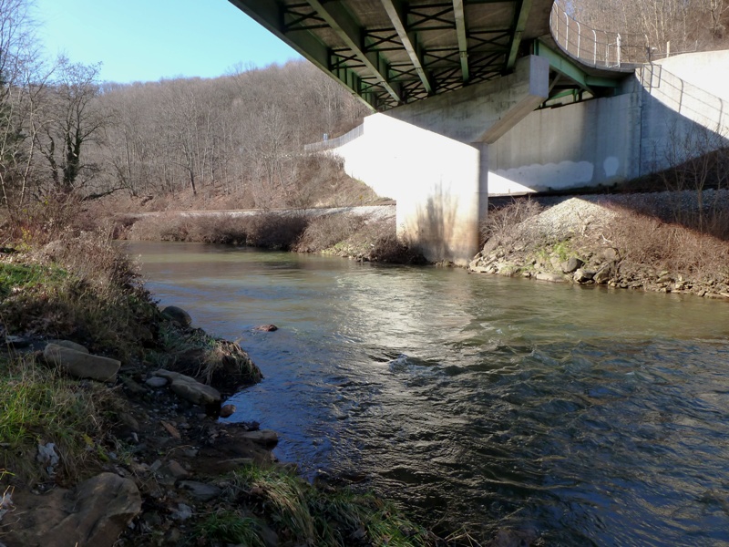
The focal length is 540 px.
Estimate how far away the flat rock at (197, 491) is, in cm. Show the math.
Edges: (179, 485), (219, 495)
True size ≈ 30.9 cm
Apparent size = √((219 − 179)² + (495 − 485)²) = 41 px
Distance from the camera = focal length × true size ÷ apparent size = 540 × 30.9 ÷ 41 = 407.0 cm
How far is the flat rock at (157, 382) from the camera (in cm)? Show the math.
Edges: (145, 381), (168, 381)
True size ≈ 28.2 cm
Apparent size = 168 − 145 = 23 px
Distance from the camera = focal length × true size ÷ apparent size = 540 × 28.2 ÷ 23 = 662.1 cm
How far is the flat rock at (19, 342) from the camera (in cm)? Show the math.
Edges: (4, 340), (31, 343)
True size ≈ 29.4 cm
Apparent size = √((31 − 4)² + (343 − 340)²) = 27 px
Distance from the camera = focal length × true size ÷ apparent size = 540 × 29.4 ÷ 27 = 588.0 cm
